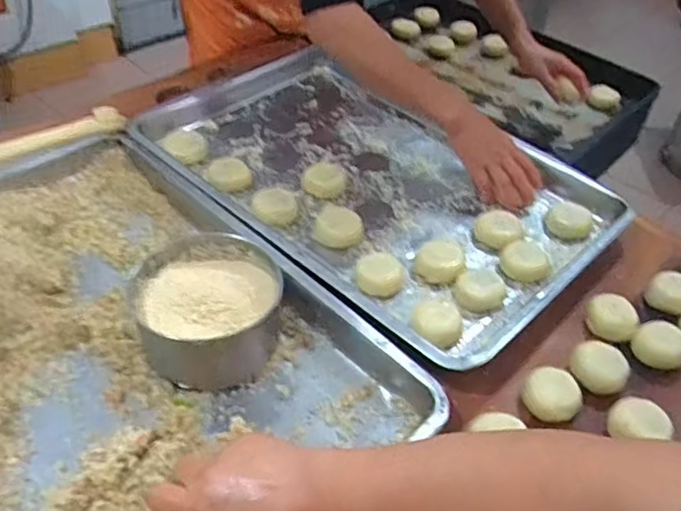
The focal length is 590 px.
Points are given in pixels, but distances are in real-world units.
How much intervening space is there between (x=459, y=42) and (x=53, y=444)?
1.145 metres

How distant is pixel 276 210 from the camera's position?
752 millimetres

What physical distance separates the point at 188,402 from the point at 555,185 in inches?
22.51

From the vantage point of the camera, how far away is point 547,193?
820mm

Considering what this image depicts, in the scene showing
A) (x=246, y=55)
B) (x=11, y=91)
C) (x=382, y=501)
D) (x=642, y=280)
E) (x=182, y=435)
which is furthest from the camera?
(x=11, y=91)

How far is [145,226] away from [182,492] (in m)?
0.390

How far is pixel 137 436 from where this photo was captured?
508 mm

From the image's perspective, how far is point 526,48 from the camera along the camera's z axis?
1.038 m

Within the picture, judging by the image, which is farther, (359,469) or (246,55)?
(246,55)

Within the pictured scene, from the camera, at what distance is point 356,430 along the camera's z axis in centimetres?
55.1

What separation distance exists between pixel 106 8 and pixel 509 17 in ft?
5.876

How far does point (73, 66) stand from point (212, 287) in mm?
2016

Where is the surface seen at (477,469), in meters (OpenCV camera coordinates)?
(0.082, 0.128, 0.352)

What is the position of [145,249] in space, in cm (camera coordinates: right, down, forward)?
(-22.9, -0.8, 70.9)

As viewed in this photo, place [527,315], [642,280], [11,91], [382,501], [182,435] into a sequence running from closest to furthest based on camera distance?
[382,501] → [182,435] → [527,315] → [642,280] → [11,91]

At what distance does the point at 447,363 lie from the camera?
0.561 metres

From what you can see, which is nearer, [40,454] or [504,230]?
[40,454]

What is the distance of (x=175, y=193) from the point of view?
2.498 feet

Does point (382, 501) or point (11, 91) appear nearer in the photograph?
point (382, 501)

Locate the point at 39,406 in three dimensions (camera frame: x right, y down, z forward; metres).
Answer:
(-0.277, 0.139, 0.559)

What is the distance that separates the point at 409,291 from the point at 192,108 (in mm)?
468

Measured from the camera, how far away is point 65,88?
89.34 inches

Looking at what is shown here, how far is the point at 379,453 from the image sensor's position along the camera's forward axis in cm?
39.8
